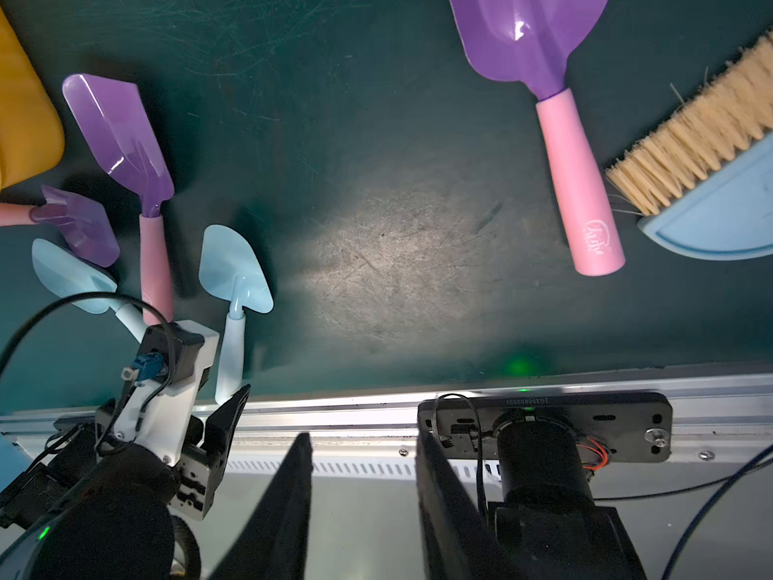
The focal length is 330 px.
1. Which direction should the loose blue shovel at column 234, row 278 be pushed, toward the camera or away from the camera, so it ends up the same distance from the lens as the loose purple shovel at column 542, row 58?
toward the camera
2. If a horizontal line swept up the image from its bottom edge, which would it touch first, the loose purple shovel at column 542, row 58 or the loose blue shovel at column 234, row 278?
the loose blue shovel
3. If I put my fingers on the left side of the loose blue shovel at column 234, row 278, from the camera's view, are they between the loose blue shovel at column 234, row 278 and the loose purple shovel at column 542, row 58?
no
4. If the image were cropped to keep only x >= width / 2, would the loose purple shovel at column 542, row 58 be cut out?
no
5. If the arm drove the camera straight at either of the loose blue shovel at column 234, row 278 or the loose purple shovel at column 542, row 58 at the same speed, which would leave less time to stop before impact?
the loose purple shovel
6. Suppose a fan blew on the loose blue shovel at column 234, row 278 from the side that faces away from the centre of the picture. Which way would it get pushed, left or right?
right
